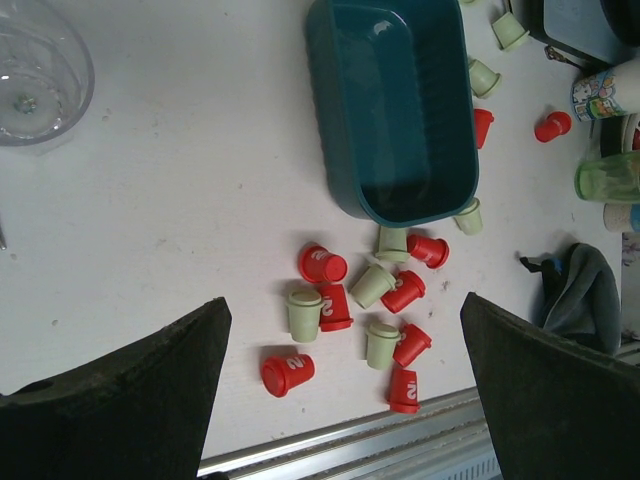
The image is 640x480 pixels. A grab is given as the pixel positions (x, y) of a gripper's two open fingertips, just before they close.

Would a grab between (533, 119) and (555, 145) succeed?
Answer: Yes

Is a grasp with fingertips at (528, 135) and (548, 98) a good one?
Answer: No

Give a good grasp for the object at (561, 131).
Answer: [[538, 116], [553, 142]]

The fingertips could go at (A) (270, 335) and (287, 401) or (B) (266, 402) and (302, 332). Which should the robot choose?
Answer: A

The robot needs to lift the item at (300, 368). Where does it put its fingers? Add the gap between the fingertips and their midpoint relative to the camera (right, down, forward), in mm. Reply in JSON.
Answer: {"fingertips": [[274, 332], [288, 403]], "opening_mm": 73, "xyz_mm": [-37, 120, 372]}

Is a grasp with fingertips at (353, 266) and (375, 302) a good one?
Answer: Yes

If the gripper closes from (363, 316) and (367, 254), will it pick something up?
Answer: Yes

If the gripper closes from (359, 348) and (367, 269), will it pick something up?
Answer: No

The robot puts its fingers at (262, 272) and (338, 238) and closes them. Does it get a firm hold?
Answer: No

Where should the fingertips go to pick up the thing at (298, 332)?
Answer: [[274, 303], [346, 282]]

